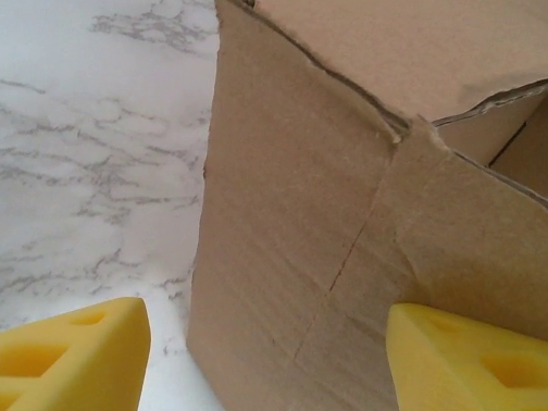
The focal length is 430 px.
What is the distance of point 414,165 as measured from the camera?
76 millimetres

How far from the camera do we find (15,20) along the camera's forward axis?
0.209m

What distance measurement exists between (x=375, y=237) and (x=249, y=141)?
3.9 cm

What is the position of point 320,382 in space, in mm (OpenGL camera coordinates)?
(13, -51, -124)

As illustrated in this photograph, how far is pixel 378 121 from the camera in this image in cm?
7.8

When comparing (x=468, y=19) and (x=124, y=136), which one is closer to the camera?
(x=468, y=19)

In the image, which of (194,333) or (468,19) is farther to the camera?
(194,333)

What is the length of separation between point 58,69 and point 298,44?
6.90 inches

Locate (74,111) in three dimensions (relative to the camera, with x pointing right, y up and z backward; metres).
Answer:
(-0.100, 0.047, -0.208)

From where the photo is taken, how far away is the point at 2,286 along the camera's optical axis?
0.561 feet

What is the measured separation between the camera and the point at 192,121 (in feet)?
0.782

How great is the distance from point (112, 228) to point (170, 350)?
2.43 inches

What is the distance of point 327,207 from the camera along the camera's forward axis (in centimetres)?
9.4

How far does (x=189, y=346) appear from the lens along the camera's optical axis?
0.630ft

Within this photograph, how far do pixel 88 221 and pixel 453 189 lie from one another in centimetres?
16.8

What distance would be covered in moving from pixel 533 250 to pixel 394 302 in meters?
0.031

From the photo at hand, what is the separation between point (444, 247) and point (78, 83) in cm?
20.1

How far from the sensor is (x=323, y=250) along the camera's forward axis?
10.1 cm

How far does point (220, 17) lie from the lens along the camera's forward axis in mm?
94

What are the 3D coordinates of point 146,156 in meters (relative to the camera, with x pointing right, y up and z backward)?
(-0.066, 0.026, -0.218)

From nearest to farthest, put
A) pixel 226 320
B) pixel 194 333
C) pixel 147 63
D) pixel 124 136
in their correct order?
pixel 226 320 < pixel 194 333 < pixel 124 136 < pixel 147 63

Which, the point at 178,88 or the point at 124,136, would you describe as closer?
the point at 124,136

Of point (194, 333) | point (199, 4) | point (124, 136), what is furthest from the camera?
point (199, 4)
